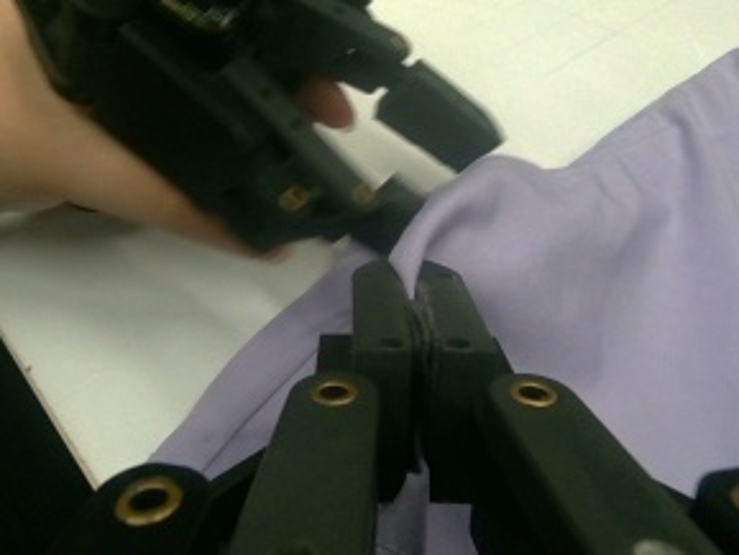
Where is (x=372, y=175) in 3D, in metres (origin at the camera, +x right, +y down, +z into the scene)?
(0.001, -0.043, 0.238)

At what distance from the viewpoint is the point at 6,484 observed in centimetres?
27.8

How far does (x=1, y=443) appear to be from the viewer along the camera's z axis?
285 millimetres

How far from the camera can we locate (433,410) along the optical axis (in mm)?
78

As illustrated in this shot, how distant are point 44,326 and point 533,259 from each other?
0.521ft

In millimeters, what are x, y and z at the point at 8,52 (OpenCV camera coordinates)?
(-85, -53, 130)

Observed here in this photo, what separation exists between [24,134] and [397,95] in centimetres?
11.1

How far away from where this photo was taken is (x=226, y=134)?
0.122m

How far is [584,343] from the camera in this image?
166 millimetres

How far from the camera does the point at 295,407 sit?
6.8cm

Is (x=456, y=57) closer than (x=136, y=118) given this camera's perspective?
No

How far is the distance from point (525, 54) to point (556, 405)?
0.285 metres

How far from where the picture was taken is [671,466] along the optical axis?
0.142m

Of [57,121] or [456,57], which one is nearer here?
[57,121]

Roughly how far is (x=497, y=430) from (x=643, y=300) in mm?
131

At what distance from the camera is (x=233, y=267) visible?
200 mm

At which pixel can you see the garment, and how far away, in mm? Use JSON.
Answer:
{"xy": [714, 239], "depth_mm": 192}

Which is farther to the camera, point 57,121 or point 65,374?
point 65,374
